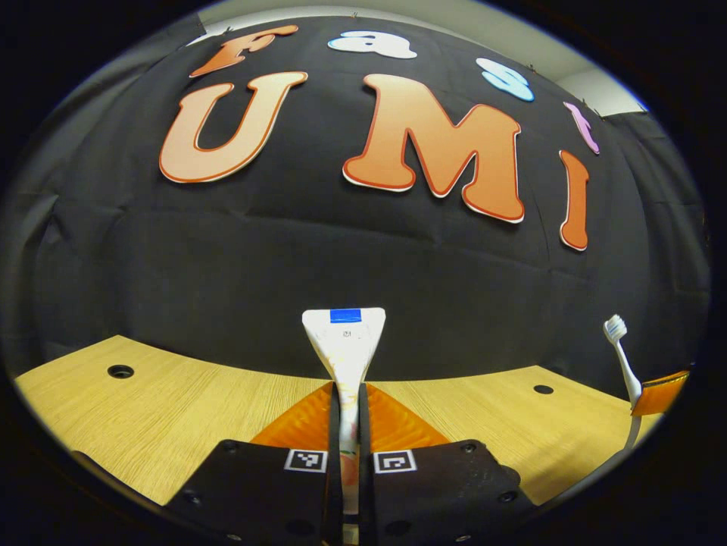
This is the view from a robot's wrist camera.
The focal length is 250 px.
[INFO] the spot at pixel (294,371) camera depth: 43.2 centimetres
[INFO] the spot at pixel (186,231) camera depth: 36.4 centimetres
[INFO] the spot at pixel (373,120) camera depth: 37.3 centimetres
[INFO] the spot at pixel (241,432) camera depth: 23.0 centimetres
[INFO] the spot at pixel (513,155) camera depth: 40.7 centimetres
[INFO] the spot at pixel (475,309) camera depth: 45.6 centimetres
